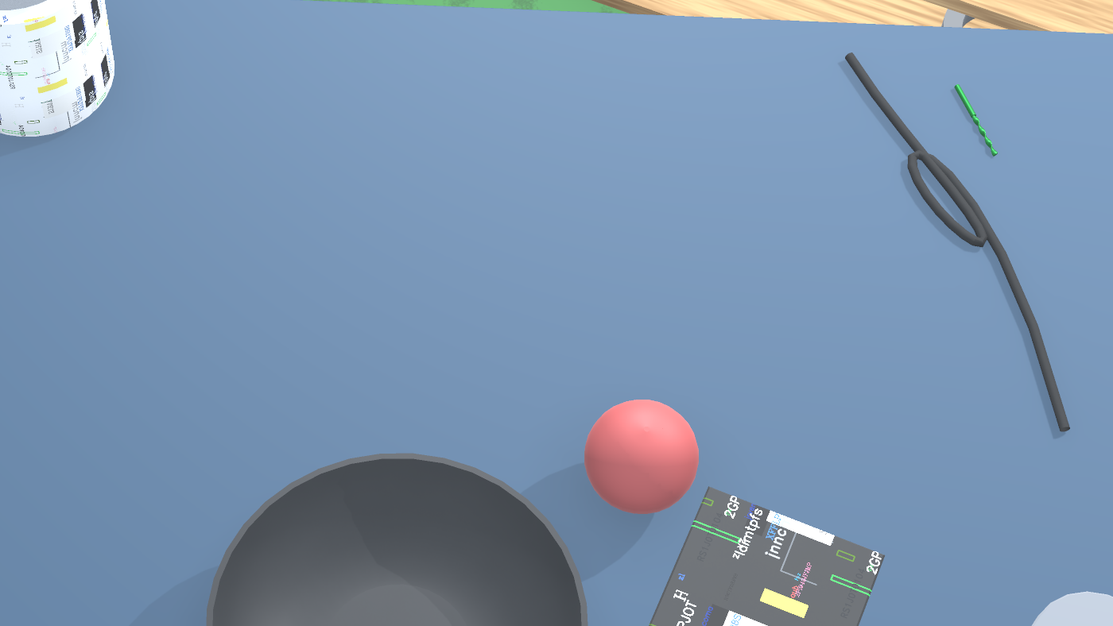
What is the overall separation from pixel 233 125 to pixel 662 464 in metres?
0.33

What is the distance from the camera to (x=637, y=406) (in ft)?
3.89

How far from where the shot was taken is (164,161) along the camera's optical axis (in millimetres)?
1308

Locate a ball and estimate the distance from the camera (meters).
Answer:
[641,457], 1.171 meters

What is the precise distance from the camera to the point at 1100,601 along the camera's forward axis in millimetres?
1115

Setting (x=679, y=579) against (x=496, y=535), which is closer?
(x=679, y=579)

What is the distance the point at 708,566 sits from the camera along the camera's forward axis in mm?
971

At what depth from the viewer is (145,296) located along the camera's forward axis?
4.144 feet

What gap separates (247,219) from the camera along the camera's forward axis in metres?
1.29

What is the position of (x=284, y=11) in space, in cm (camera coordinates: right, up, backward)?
(-15.3, 17.0, -136.6)

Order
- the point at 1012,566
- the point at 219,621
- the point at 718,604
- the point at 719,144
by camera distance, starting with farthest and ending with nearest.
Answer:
the point at 719,144
the point at 1012,566
the point at 219,621
the point at 718,604

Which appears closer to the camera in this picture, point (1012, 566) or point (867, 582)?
point (867, 582)

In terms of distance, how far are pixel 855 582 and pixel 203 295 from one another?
439mm

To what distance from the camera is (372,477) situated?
3.874 ft

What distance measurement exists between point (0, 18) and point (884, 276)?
0.48 metres

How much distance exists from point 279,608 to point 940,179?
0.44 metres

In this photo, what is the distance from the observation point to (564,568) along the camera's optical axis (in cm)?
115.5

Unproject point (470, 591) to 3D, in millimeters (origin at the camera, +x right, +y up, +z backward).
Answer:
(-42, -136, -1182)
